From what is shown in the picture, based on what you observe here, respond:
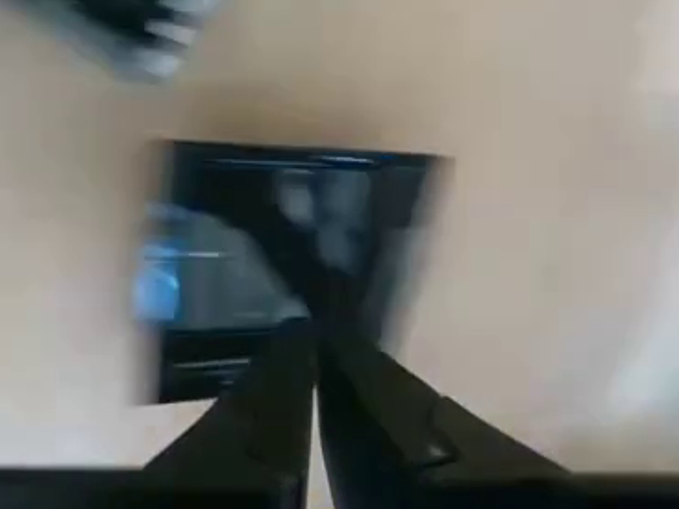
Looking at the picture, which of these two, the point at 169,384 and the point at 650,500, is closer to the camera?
the point at 650,500

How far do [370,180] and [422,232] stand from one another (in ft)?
0.105

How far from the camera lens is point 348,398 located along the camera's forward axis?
0.082 metres

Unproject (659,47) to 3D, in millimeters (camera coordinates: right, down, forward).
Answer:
(88, -58, 180)

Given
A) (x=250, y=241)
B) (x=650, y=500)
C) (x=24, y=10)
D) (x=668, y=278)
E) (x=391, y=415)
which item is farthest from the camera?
(x=668, y=278)

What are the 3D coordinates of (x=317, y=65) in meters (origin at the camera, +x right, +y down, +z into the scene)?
(-0.006, -0.044, 0.140)

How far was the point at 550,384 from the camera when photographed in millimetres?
237

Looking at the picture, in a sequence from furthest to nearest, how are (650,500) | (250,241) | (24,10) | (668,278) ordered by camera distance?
(668,278) > (250,241) > (24,10) > (650,500)

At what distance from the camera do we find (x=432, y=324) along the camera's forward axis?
19.6 cm

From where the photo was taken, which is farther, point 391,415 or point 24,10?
point 24,10

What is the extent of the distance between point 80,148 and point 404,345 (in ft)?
0.381

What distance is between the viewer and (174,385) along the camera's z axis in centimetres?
15.0

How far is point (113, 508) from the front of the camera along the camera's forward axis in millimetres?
32

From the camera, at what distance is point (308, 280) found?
15.2 centimetres

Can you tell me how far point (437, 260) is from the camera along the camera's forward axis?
18.4 centimetres

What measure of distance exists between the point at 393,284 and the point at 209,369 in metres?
0.054

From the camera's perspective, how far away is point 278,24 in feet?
0.432

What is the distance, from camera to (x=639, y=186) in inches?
8.02

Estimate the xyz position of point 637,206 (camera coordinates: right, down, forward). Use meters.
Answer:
(0.095, -0.016, 0.208)

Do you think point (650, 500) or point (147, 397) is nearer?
point (650, 500)

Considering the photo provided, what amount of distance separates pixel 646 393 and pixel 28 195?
250 millimetres

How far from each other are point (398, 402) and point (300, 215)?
0.077 metres

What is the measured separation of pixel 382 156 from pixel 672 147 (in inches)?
4.20
